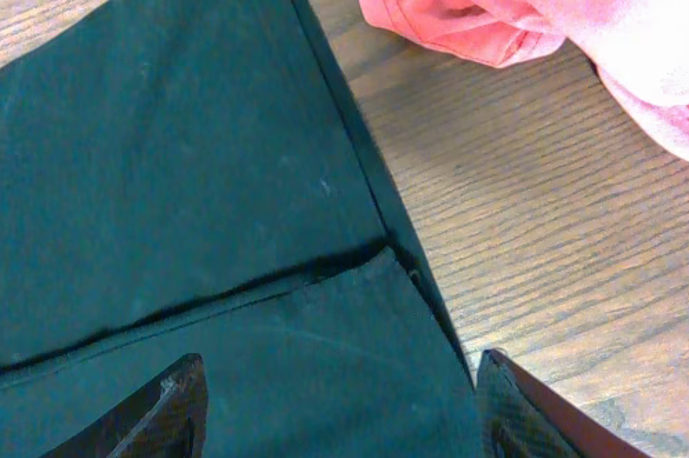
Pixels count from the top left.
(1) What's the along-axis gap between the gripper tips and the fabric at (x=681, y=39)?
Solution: Approx. 12.5 cm
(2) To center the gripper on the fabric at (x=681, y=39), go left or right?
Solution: Right
